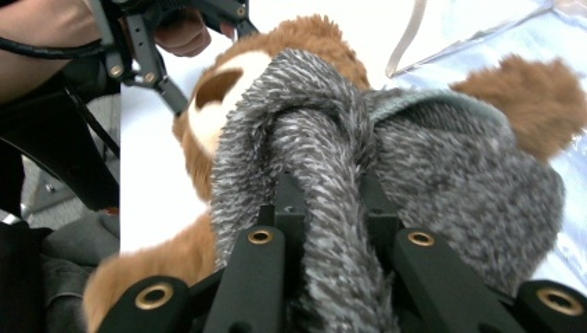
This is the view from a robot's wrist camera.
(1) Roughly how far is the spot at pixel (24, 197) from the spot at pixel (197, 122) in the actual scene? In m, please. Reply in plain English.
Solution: distance from the spot at pixel (24, 197) to the spot at pixel (197, 122) is roughly 1.59m
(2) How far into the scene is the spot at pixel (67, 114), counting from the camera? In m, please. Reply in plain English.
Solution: The estimated depth of the spot at pixel (67, 114) from the camera is 0.41m.
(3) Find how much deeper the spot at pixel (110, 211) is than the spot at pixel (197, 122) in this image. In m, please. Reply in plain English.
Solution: In this image, the spot at pixel (110, 211) is behind the spot at pixel (197, 122) by roughly 0.24m.
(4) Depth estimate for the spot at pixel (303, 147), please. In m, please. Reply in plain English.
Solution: The photo places the spot at pixel (303, 147) at a depth of 0.09m.
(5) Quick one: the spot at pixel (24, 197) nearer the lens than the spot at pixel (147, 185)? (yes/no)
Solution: No
